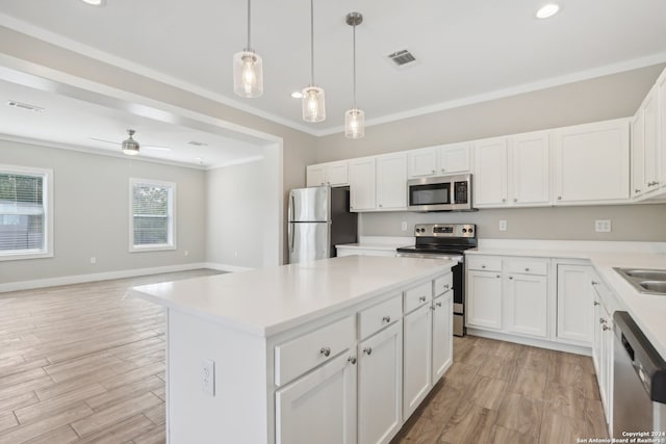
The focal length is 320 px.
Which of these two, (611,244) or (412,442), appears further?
(611,244)

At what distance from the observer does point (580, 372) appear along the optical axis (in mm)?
2600

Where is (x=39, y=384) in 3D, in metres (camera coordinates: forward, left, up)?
(2.43, 2.23, -1.23)

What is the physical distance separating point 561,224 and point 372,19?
9.18ft

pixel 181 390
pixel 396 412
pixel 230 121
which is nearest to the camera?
pixel 181 390

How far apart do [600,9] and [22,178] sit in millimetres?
8385

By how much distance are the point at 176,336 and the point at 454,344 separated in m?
2.77

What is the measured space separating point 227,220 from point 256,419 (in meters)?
7.38

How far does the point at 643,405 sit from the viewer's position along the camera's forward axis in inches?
37.3

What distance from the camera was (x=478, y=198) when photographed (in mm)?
3623

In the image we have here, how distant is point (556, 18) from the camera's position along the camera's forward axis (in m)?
2.45

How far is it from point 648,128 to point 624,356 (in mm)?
2106

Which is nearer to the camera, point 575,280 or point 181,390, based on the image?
point 181,390

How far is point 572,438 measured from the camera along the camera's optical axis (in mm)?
1811

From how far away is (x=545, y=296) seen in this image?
3021 mm

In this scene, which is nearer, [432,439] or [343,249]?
[432,439]

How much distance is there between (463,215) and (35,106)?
5693mm

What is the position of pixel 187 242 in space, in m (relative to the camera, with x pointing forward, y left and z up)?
(8.23, 3.72, -0.53)

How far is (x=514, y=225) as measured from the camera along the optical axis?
144 inches

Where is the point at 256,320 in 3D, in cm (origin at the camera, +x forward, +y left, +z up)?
(101, 24, -31)

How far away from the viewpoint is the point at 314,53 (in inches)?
117

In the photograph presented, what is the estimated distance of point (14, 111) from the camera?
4.40 meters

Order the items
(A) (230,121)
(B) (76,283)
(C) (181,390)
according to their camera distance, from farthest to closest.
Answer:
(B) (76,283) → (A) (230,121) → (C) (181,390)
